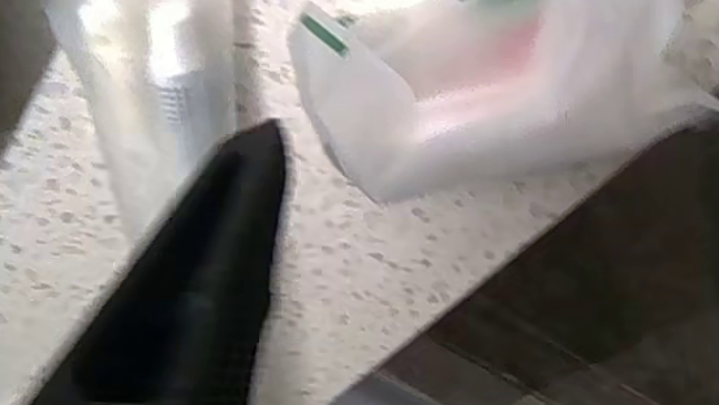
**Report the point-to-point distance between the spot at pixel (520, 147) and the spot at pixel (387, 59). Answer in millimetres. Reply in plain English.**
About 38 mm, straight-line.

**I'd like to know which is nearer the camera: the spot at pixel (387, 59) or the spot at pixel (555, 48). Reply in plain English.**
I'd say the spot at pixel (555, 48).

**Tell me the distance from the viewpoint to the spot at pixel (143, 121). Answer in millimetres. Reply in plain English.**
About 195 mm from the camera.

